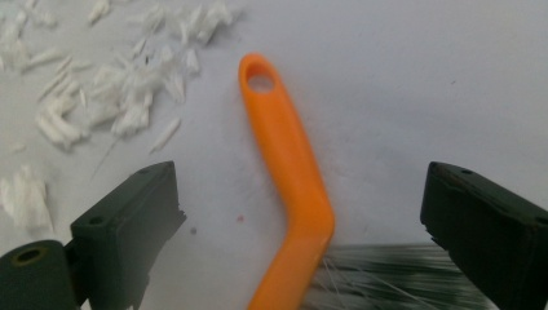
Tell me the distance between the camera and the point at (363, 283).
roughly 114 mm

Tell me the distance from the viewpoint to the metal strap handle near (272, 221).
not found

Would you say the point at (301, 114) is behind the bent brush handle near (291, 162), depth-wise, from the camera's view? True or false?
true

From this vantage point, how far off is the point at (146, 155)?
roughly 148 mm

